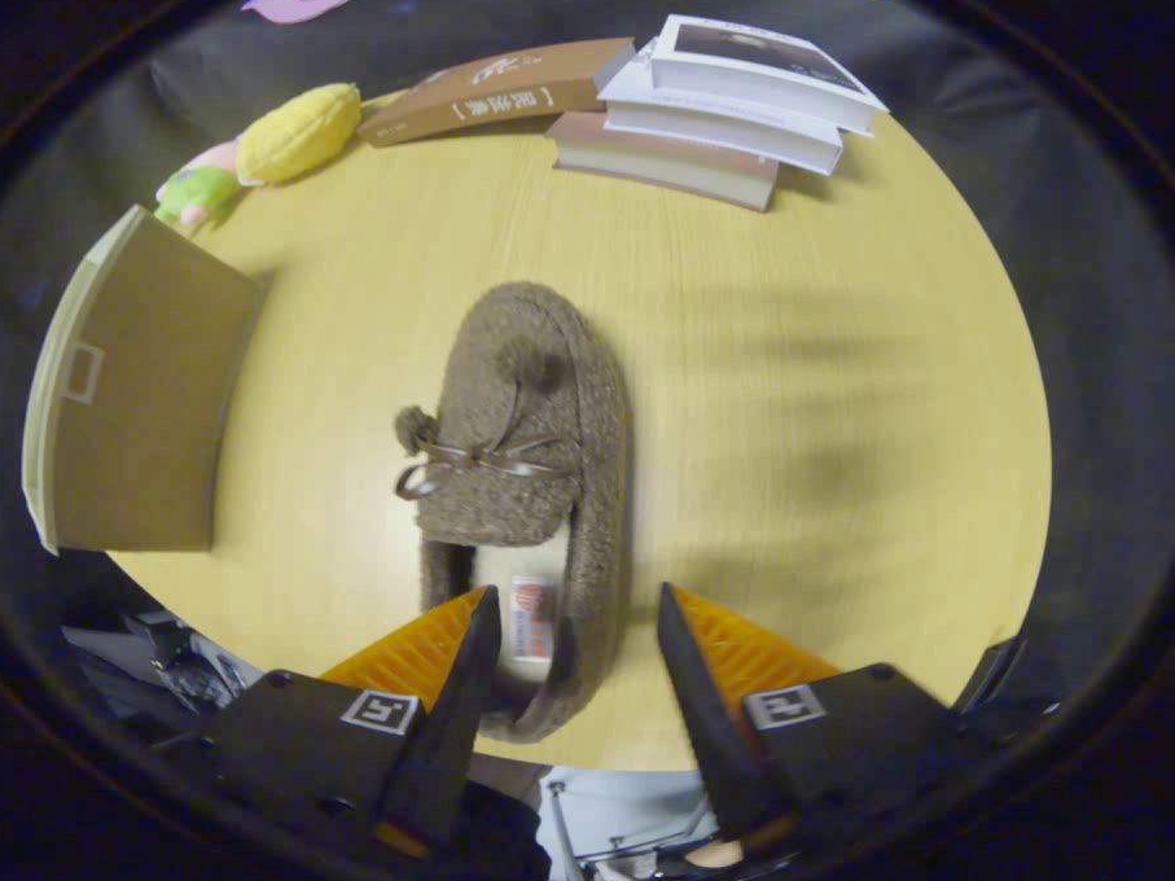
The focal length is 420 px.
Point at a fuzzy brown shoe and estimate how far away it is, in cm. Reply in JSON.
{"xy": [518, 480], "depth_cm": 15.7}
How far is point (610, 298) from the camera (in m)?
0.246
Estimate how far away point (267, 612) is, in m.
0.236
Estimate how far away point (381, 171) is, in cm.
31.0
